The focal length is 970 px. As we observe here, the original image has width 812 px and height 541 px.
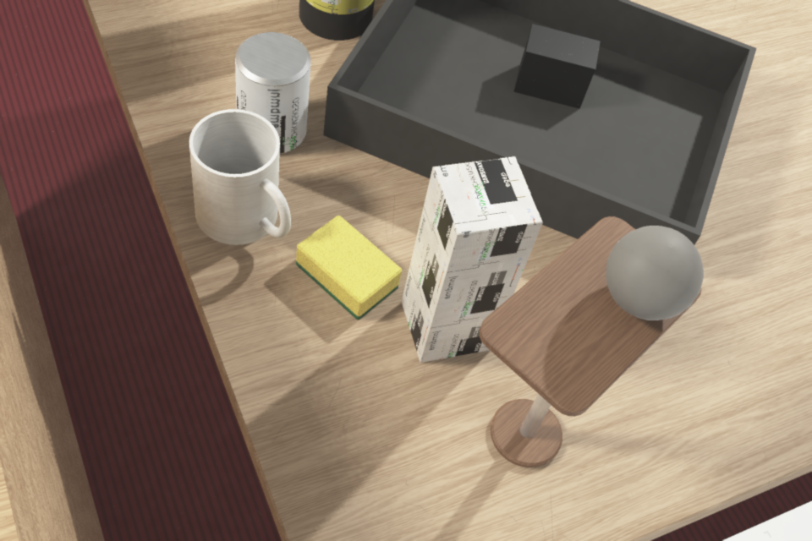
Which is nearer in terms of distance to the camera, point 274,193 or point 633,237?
point 633,237

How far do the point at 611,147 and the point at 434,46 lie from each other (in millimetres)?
242

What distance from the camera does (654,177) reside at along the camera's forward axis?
1077 millimetres

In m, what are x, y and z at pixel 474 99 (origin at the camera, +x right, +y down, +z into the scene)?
(0.079, -0.195, 1.109)

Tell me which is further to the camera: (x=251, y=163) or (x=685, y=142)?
(x=685, y=142)

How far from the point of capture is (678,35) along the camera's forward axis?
1130 millimetres

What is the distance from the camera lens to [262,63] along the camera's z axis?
94.9 cm

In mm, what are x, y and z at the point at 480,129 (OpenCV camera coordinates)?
(83, -157, 1083)

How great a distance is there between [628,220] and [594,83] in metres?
0.250

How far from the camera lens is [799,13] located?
1.276 metres

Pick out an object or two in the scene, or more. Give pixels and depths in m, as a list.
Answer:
- block (556,66): 1.079 m
- box (467,254): 0.770 m

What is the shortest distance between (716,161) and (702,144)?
12.0 cm

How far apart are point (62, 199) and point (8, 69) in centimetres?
38.6

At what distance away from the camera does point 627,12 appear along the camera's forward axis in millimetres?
1134

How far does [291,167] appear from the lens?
1.022 metres

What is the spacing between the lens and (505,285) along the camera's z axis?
82.9 centimetres

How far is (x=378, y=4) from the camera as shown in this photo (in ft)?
3.877

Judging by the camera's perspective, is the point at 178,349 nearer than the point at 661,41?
No
